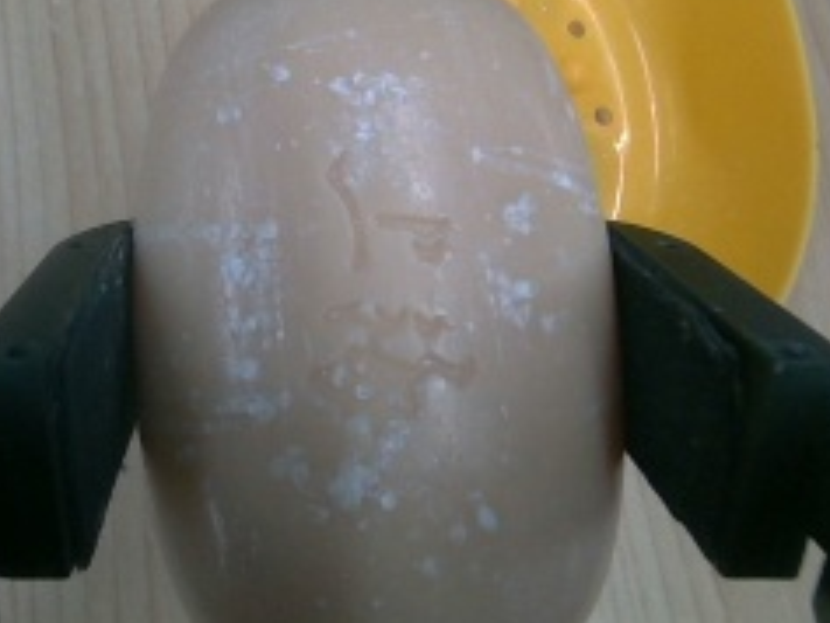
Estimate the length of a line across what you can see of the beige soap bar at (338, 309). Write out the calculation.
Actual size ~ 4.8 cm
Edge pixels: (138, 318), (610, 299)
Size in the image = sqrt((610 - 138)**2 + (318 - 299)**2) = 472 px
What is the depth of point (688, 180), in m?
0.157
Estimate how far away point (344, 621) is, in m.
0.066
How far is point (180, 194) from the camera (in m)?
0.076
